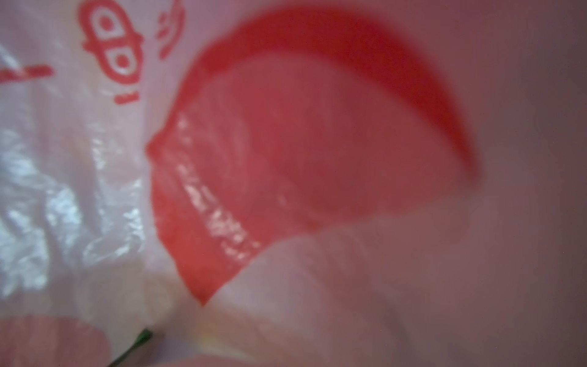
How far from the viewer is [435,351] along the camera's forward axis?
5.9 cm

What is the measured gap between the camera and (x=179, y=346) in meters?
0.07

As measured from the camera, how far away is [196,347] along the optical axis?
0.397ft

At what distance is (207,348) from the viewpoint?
0.400ft

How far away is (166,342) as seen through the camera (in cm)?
6.5
